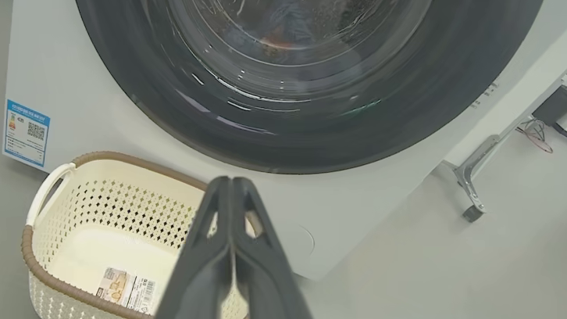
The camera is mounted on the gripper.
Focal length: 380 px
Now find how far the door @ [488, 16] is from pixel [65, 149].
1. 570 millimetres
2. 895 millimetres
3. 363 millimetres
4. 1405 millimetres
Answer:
1
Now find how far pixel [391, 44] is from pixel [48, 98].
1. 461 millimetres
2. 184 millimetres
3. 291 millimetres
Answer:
1
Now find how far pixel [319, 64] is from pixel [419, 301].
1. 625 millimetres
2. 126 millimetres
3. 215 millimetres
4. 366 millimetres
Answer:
1
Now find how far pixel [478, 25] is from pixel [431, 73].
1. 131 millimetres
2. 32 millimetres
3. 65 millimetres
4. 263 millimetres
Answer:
3
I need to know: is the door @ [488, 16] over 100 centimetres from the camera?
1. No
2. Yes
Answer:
1
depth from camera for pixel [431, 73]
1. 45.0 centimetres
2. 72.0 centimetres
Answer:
1
